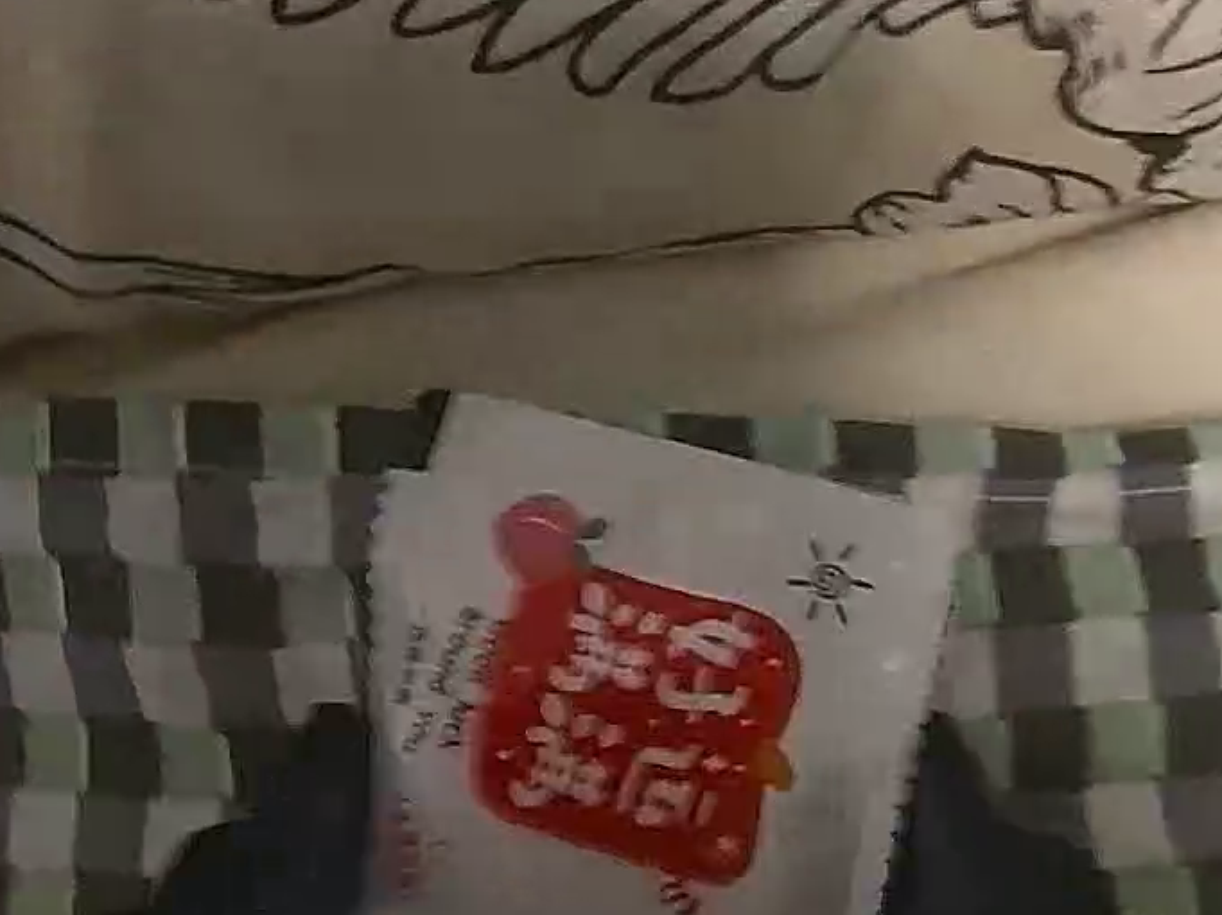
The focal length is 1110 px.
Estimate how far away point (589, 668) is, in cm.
10.9
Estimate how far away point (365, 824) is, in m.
0.100
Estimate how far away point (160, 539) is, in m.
0.119
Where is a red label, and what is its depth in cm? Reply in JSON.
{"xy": [636, 711], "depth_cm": 10.8}
